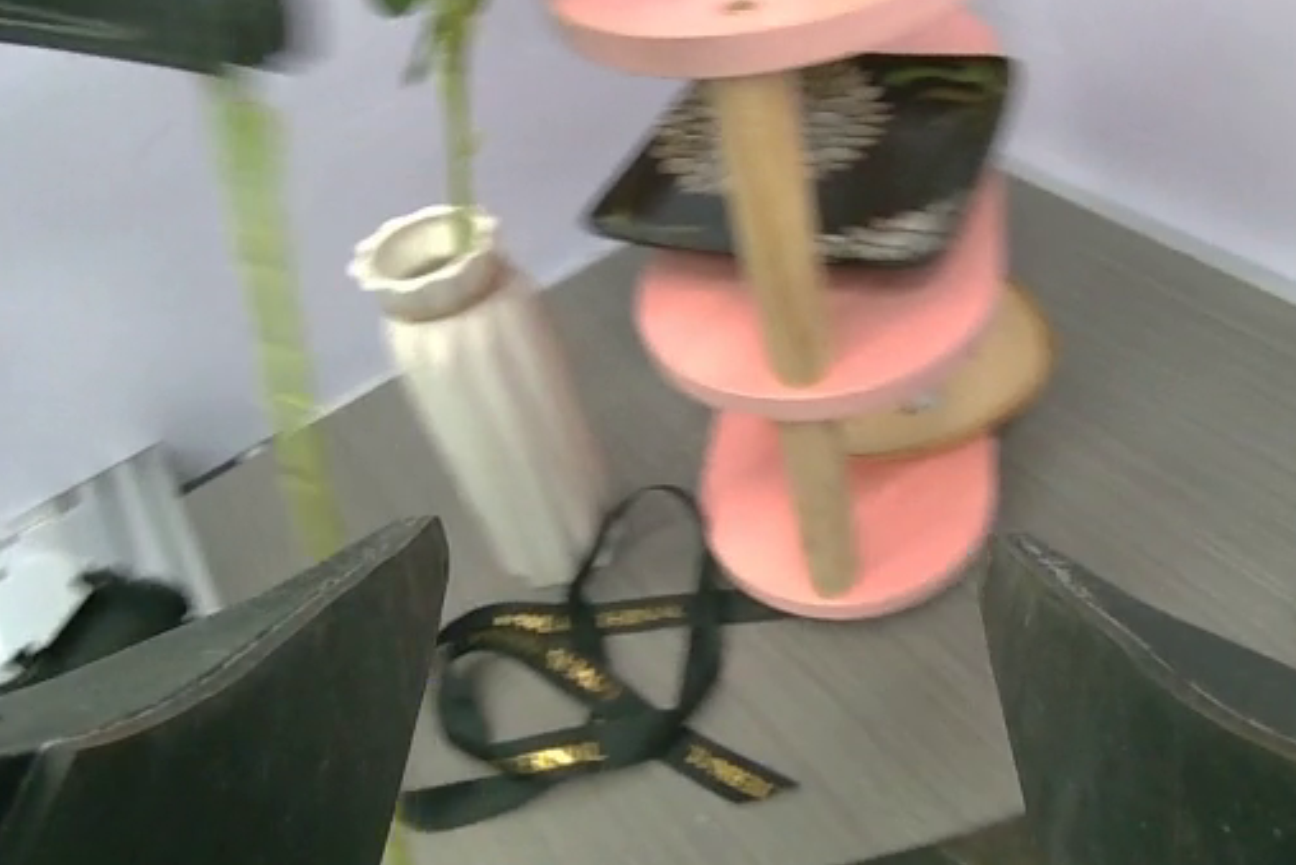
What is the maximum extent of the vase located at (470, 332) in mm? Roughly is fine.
231 mm
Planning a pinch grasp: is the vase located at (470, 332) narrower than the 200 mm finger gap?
yes
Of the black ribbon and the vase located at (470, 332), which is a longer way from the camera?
the black ribbon
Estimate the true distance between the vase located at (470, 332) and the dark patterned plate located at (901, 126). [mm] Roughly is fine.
256 mm
